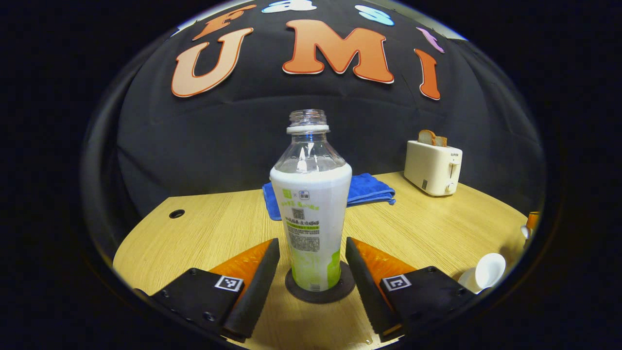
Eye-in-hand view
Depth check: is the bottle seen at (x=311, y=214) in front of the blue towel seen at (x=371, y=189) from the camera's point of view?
yes
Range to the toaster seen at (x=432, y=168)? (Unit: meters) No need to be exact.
~0.34 meters
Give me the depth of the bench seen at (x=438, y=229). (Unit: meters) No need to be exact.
~0.22 meters
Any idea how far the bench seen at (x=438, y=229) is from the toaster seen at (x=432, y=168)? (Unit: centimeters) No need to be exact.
~21 centimeters
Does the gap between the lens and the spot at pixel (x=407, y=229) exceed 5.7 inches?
yes
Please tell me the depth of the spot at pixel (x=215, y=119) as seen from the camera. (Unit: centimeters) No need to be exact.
~37 centimeters
